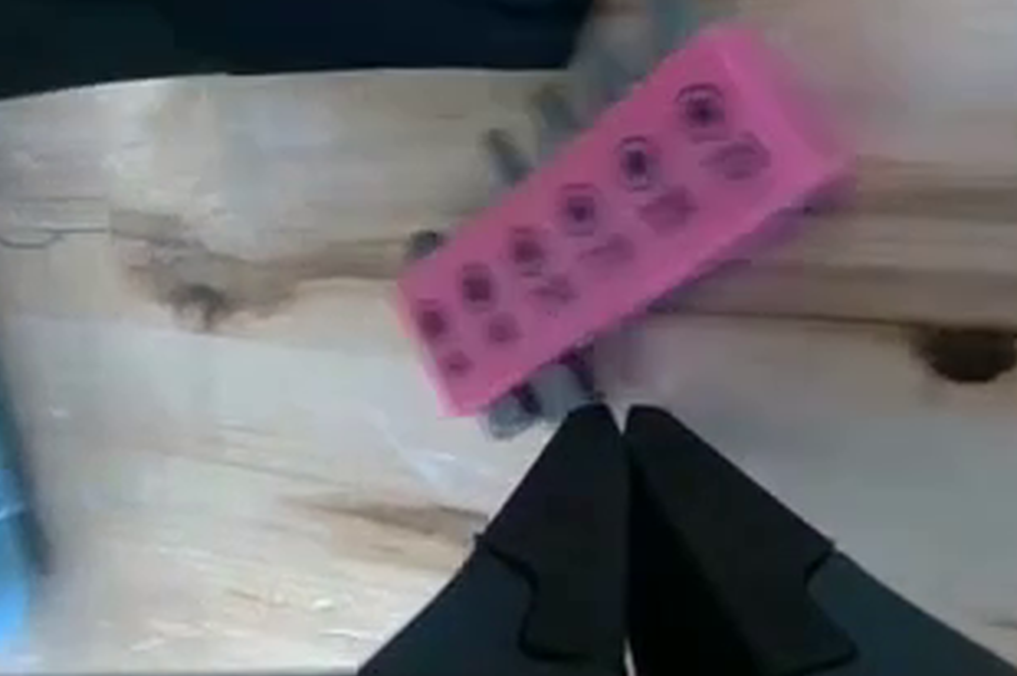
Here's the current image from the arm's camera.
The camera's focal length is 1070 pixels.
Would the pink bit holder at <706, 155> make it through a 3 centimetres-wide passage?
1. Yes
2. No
1. Yes
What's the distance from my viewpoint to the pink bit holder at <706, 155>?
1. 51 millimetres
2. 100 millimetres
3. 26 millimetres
2. 100 millimetres
